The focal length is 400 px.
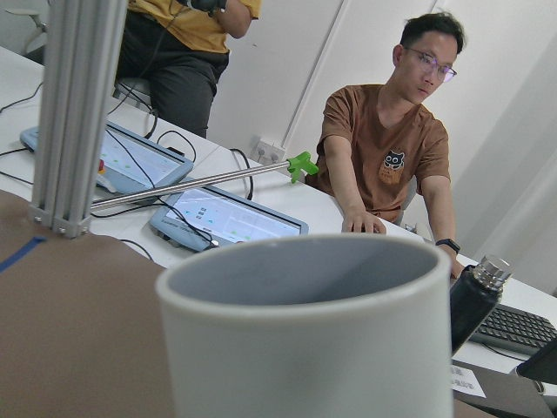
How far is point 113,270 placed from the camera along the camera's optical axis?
1.598ft

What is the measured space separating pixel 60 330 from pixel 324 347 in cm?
38.5

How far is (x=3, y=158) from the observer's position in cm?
75.5

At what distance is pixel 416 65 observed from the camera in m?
1.257

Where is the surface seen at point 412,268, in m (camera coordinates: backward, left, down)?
(-0.147, -0.048, 0.022)

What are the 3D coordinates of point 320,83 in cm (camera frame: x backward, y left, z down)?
(-226.0, -23.1, -69.9)

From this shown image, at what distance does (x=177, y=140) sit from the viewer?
1102 millimetres

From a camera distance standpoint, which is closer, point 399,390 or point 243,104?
point 399,390

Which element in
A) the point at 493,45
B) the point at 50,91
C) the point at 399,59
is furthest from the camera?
the point at 493,45

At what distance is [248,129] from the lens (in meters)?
2.450

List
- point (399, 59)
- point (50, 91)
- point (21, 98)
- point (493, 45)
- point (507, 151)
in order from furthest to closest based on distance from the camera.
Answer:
point (507, 151) > point (493, 45) > point (399, 59) > point (21, 98) > point (50, 91)

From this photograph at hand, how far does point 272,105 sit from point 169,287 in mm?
2326

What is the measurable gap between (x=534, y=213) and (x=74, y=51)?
2.159m

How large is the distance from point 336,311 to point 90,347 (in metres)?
0.376

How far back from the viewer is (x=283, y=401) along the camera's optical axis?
0.327 ft

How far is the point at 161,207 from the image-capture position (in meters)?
0.758

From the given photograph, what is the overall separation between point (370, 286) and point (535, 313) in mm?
1148

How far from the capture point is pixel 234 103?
2.392 m

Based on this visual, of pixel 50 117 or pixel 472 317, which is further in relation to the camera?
pixel 472 317

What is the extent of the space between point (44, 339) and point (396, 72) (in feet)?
4.183

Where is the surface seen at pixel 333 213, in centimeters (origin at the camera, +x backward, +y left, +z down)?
(-109.1, -14.7, 1.7)

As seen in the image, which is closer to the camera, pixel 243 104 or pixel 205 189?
pixel 205 189

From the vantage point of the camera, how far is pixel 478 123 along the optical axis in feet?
7.221
